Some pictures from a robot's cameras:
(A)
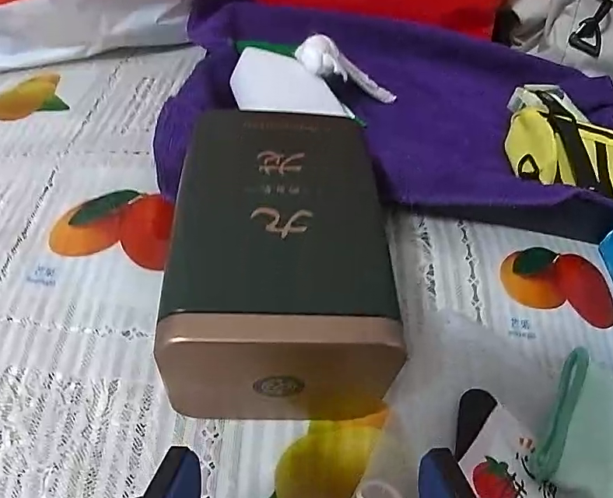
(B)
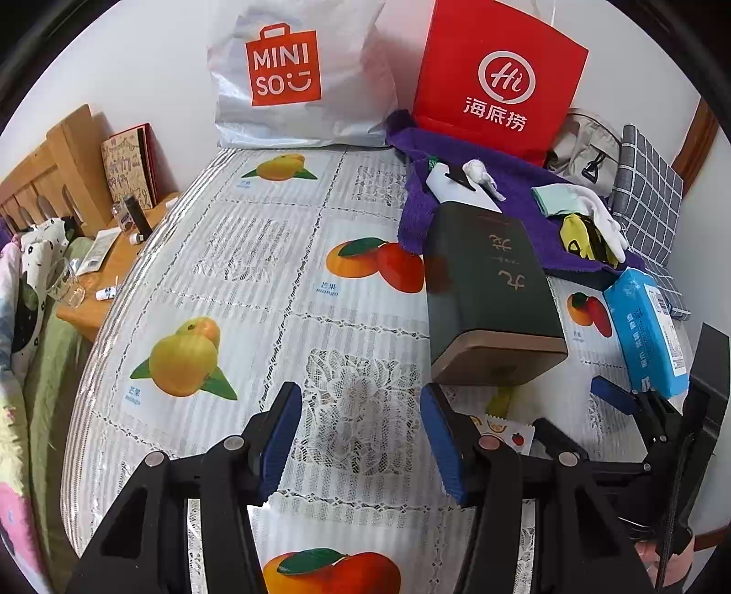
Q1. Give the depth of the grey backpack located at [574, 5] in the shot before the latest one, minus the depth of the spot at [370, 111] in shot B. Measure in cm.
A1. 9.4 cm

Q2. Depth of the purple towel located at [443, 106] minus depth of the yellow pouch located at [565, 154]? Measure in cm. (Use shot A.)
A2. 5.7 cm

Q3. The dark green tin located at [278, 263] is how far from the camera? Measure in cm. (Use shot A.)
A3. 15.5 cm

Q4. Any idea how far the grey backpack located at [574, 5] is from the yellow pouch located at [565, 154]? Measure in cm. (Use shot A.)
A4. 21.1 cm

